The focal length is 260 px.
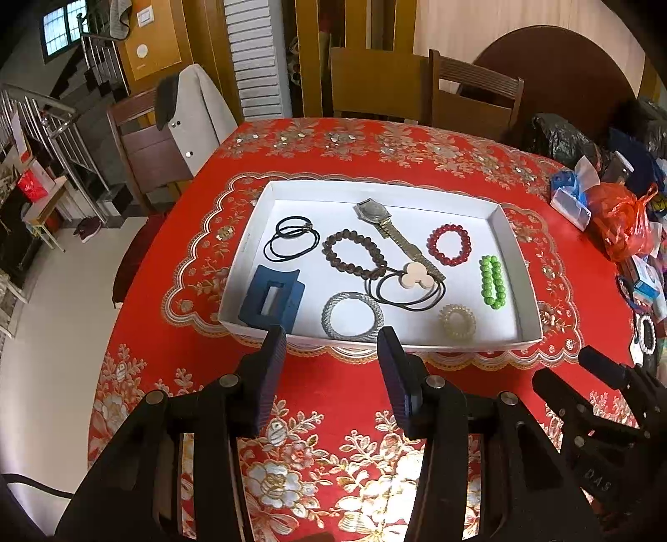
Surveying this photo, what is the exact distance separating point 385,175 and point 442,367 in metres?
0.301

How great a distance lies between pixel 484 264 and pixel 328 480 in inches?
11.81

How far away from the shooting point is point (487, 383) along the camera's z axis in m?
0.212

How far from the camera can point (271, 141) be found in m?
0.463

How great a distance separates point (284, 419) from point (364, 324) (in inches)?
4.76

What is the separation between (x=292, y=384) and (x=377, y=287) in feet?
0.435

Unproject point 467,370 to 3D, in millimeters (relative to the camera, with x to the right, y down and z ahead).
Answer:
(140, 100, 222)

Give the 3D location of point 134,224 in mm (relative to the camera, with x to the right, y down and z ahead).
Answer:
(-1448, -357, 1466)

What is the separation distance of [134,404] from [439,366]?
335mm

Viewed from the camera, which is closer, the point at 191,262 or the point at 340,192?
the point at 191,262

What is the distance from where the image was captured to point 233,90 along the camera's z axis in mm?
823

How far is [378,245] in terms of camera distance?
305mm

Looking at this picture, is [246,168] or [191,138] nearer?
[246,168]

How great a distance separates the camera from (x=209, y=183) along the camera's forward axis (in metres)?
0.394

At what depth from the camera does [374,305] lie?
0.258 m

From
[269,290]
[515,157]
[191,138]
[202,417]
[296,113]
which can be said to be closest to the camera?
[202,417]

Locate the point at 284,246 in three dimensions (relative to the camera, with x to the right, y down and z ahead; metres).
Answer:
(-0.055, -0.032, 0.307)

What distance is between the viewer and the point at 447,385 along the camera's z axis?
74 mm

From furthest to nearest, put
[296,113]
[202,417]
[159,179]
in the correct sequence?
1. [296,113]
2. [159,179]
3. [202,417]

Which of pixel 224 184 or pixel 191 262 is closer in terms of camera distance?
pixel 191 262

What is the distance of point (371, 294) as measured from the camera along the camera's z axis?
0.265m

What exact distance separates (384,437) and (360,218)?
259mm

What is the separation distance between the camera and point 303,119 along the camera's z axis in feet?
1.708
